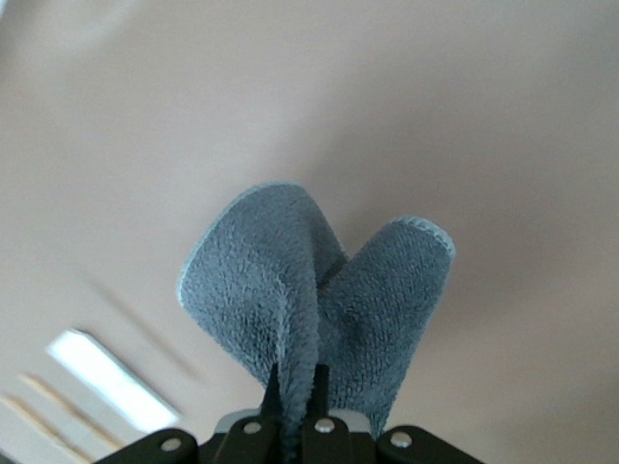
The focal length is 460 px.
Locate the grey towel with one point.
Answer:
[317, 293]

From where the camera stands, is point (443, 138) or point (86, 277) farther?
point (86, 277)

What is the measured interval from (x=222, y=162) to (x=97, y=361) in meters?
0.428

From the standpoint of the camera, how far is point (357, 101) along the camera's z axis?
0.473 metres

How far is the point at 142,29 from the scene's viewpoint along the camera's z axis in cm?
48.8

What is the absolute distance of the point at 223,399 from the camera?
738 millimetres

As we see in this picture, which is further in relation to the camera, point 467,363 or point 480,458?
point 480,458

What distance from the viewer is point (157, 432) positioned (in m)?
0.115

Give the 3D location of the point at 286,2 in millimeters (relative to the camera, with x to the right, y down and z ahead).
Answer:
(-23, -228, 451)

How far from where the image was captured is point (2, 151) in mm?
621

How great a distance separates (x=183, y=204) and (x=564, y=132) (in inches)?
17.13

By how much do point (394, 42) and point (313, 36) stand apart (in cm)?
8.1

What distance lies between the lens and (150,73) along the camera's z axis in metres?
0.510

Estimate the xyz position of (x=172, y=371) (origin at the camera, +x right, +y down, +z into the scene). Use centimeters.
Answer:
(-21.6, 22.0, 74.2)

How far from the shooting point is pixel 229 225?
174 mm

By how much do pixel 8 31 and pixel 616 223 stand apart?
0.689m

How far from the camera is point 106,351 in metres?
0.757

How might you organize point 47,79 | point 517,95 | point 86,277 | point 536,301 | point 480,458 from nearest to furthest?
point 517,95 < point 536,301 < point 47,79 < point 480,458 < point 86,277
